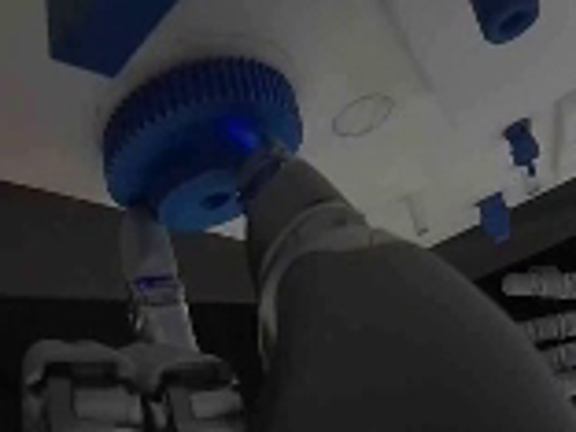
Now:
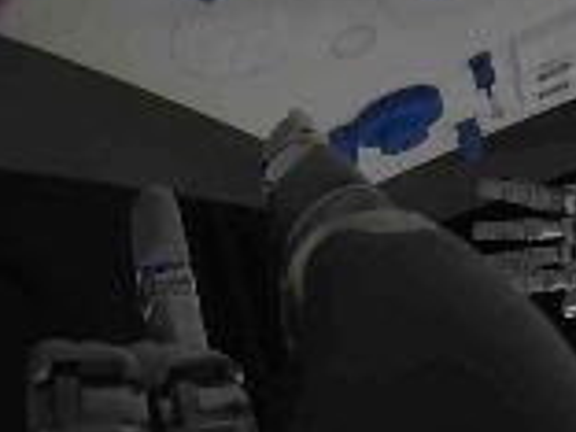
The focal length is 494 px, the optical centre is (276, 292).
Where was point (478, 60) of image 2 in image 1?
[516, 129]
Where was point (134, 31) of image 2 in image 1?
[33, 122]
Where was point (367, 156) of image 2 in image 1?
hidden
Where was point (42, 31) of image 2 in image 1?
out of view
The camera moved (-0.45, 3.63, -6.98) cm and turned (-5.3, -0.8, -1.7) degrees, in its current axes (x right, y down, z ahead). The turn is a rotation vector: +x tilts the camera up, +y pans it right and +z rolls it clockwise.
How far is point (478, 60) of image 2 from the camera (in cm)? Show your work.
In image 1: (516, 129)
Lens distortion: too large to triangulate
Depth: about 27.5 cm
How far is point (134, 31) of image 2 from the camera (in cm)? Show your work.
In image 1: (33, 122)
Lens distortion: too large to triangulate
Depth: about 18.9 cm
